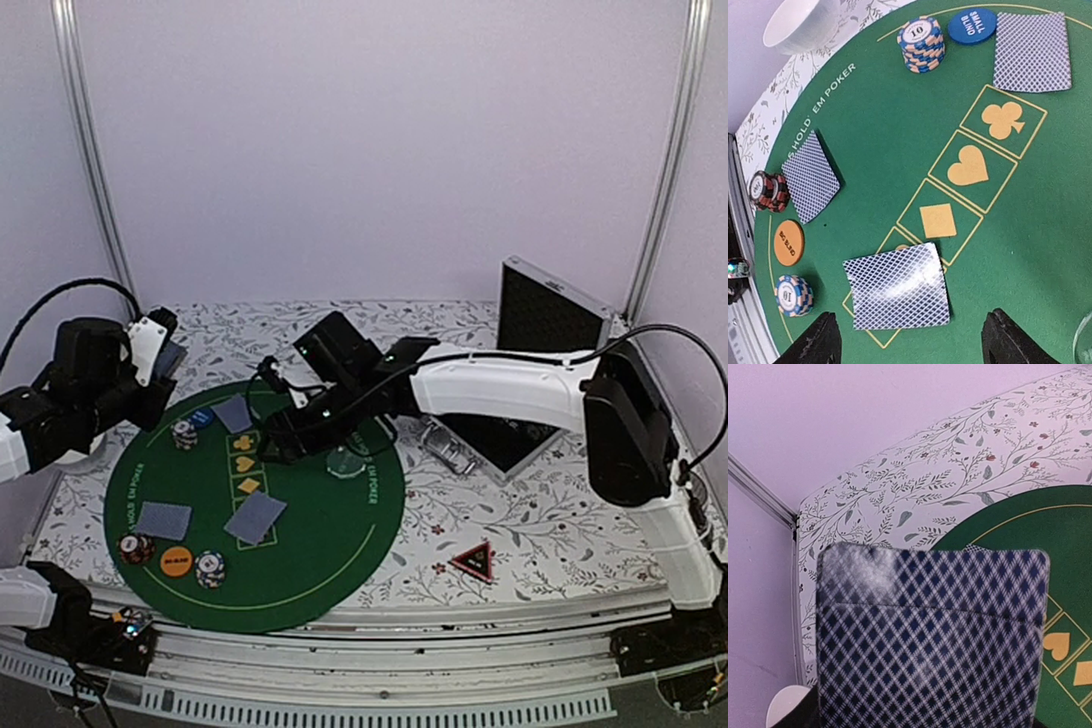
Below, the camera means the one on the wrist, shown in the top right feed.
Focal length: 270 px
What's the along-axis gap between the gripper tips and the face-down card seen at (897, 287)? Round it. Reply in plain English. Estimated 9 centimeters.
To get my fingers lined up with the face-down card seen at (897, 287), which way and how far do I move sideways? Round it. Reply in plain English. 1 centimeter left, approximately.
